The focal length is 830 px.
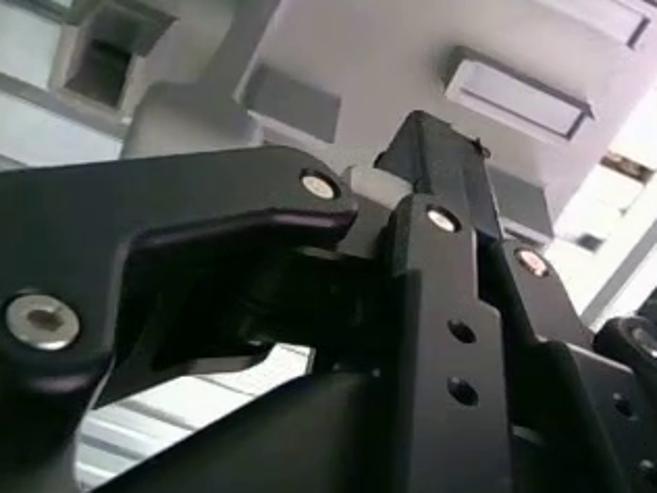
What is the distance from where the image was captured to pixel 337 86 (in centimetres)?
32.6

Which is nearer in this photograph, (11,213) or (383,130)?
(11,213)

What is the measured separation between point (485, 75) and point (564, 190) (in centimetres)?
6.8

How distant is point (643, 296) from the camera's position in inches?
14.95

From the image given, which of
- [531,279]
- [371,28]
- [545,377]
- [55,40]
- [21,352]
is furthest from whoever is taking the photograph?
[55,40]

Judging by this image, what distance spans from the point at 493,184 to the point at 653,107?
0.240ft

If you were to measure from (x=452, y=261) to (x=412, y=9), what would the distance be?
21.4 cm

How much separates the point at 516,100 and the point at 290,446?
25.6cm

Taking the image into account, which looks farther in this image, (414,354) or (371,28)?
(371,28)

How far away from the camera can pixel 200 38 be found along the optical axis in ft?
1.050

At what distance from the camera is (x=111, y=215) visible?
0.301ft

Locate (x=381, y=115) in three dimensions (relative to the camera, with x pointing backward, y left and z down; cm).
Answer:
(-33.1, -2.2, -5.3)

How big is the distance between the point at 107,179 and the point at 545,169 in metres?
0.270

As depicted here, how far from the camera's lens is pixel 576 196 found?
35.4 cm

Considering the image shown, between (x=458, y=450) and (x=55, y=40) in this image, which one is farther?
(x=55, y=40)

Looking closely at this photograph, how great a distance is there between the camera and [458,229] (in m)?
0.124

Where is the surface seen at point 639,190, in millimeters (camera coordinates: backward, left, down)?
(-350, -135, -24)

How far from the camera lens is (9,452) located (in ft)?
0.245

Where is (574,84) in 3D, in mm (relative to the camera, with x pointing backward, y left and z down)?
(-315, -97, -64)

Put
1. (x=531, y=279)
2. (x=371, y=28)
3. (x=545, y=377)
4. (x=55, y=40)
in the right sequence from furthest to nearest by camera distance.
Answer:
(x=55, y=40) → (x=371, y=28) → (x=531, y=279) → (x=545, y=377)

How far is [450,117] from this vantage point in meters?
0.329

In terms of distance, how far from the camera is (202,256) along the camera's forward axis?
4.01 inches

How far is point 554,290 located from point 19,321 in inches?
3.14
